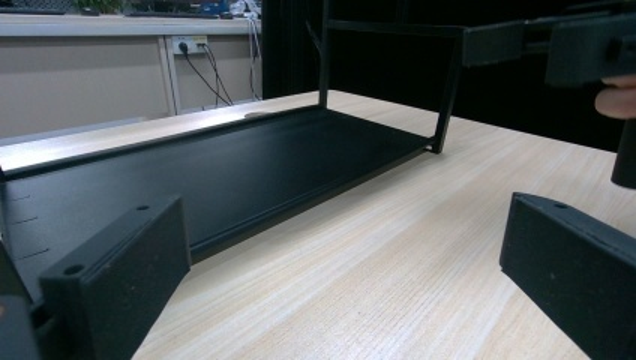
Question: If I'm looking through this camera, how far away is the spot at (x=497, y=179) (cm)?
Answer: 34.0 centimetres.

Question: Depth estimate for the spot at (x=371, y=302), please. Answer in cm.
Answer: 18.0 centimetres.

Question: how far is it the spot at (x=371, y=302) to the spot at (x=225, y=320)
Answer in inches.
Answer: 3.1 inches.

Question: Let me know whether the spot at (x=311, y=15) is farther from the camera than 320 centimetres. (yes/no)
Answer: No.

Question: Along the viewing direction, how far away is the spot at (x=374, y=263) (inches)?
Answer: 8.3 inches.

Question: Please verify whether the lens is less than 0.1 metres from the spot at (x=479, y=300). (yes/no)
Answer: No.

